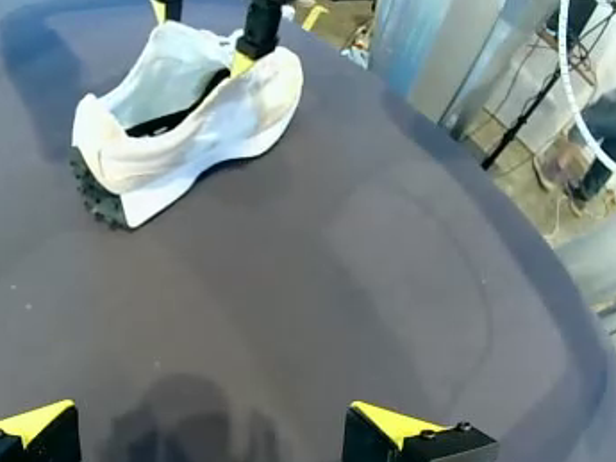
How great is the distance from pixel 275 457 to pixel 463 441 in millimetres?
225

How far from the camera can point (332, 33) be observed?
210.7cm

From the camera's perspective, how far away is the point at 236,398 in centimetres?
27.0

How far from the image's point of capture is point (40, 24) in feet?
1.55

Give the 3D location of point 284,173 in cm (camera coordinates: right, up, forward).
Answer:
(-2.3, 6.0, 39.4)

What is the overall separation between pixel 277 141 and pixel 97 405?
32.3cm

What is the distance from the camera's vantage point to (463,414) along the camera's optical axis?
0.31 m

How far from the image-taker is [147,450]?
0.23 m

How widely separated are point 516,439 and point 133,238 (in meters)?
0.44

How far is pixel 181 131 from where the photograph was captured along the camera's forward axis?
0.946ft

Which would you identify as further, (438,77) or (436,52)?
(438,77)

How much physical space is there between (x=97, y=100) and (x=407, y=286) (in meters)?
0.32

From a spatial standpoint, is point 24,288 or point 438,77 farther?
point 438,77

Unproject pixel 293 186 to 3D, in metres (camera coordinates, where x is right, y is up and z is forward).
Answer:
(-0.014, 0.046, 0.388)

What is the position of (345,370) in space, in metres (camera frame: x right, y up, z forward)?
(0.035, -0.116, 0.305)

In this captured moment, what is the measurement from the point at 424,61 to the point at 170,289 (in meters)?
0.72

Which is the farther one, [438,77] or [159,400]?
[438,77]

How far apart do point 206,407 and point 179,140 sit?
21.6 cm

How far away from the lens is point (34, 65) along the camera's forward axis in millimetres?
413

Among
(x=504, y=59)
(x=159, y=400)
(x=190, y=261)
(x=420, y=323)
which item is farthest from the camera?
(x=504, y=59)

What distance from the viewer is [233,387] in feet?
0.90

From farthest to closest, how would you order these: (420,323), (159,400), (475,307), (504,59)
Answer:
(504,59) → (475,307) → (420,323) → (159,400)

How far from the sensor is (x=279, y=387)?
11.16 inches
